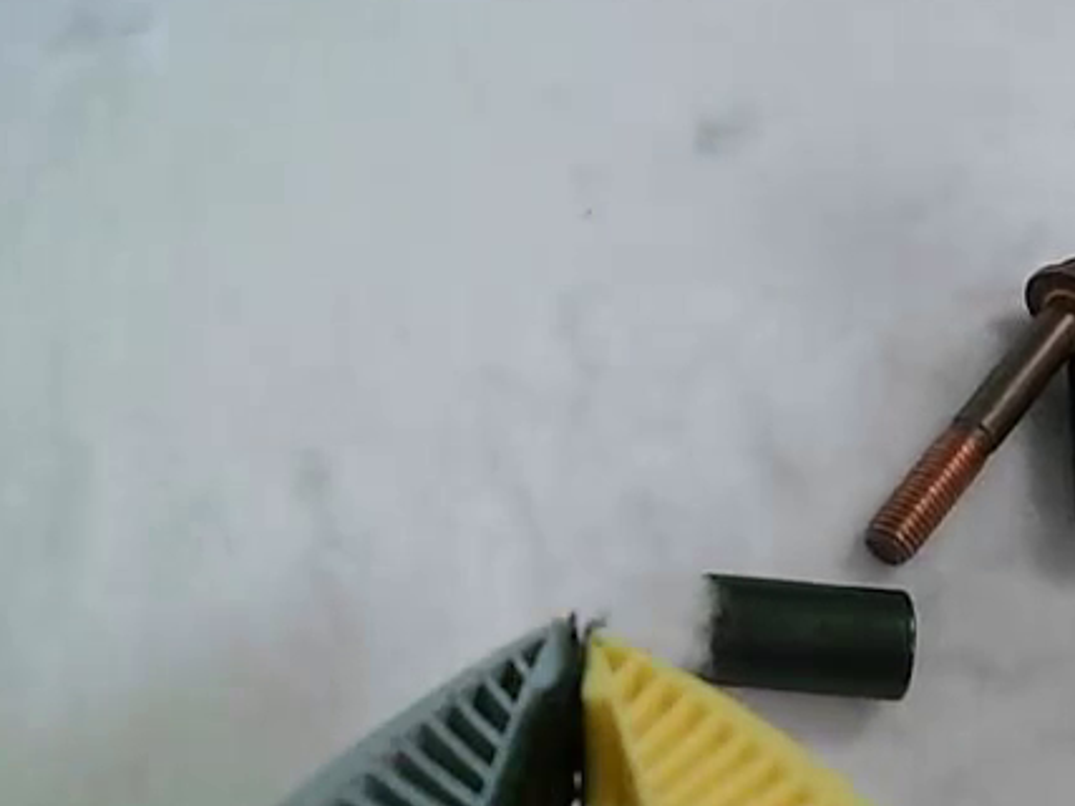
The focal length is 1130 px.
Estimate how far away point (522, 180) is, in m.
0.24
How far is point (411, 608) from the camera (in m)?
0.19
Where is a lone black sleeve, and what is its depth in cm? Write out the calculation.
Position in the image: (806, 635)
Edge pixels: (707, 628), (915, 647)
Size in the image = √((915 − 707)² + (647 − 628)²) = 209 px
True size ≈ 3.3 cm
Depth = focal length × true size ÷ size in the image = 1130 × 3.3 ÷ 209 = 17.8 cm
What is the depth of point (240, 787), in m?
0.18
